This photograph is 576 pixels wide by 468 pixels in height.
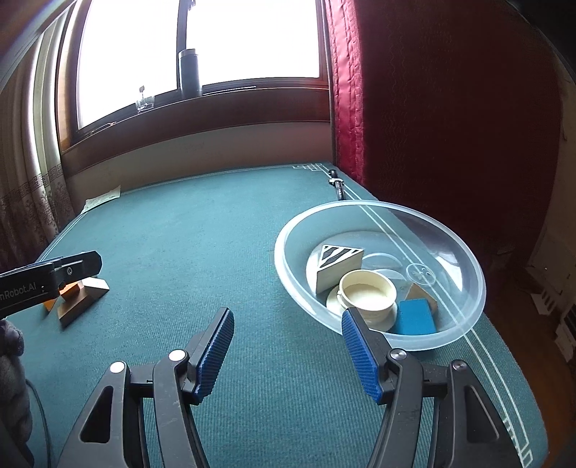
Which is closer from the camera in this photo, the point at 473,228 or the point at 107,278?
the point at 107,278

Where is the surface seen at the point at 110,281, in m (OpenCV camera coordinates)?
(-0.236, 0.038, 0.221)

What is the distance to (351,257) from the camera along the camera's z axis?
0.20m

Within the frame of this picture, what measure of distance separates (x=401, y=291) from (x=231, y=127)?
611 millimetres

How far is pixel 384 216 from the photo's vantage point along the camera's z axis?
0.31m

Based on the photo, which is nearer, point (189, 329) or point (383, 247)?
point (189, 329)

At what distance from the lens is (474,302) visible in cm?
14.5

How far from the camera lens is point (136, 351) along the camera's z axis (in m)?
0.15

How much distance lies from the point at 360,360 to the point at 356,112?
473mm

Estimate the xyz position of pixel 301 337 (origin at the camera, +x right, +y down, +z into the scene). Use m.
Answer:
(0.009, 0.068, 0.170)

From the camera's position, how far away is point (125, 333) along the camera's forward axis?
6.42 inches

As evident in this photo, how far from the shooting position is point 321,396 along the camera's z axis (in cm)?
12.8

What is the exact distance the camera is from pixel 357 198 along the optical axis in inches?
15.20

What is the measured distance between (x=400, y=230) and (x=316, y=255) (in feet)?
0.47

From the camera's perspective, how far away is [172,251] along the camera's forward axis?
0.27m

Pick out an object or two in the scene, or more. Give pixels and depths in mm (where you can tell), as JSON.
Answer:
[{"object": "cream cup", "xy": [367, 293], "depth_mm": 189}, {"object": "blue block", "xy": [414, 317], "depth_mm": 153}, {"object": "clear plastic bowl", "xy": [446, 230]}, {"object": "wristwatch", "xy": [337, 184], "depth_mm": 402}, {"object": "striped wooden wedge", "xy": [338, 266], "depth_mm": 199}]

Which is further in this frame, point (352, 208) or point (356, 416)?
point (352, 208)

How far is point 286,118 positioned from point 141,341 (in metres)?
0.64
